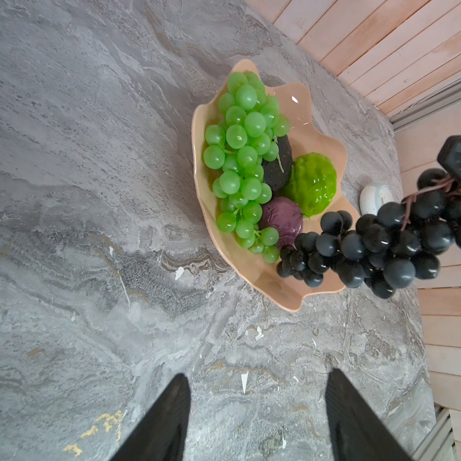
**Question:** The fruit bowl at pixel column 286, row 292 left of the gripper? True or false?
**Answer:** false

**Question:** Left/right offset of the purple ball at pixel column 281, row 212 with respect to the end effector? Roughly is fine. Tell me briefly.
**Answer:** From here, 29 millimeters right.

**Question:** I need the approach-axis distance from the fingertips to the bright green bumpy ball at pixel column 309, row 189. Roughly is fine. Tell me briefly.
**Answer:** Roughly 225 millimeters ahead of the tips.

**Question:** how far is the bright green bumpy ball at pixel column 309, row 189 off the gripper centerline, left or right? Roughly is fine. Tell me briefly.
**Answer:** That's 63 millimeters right.

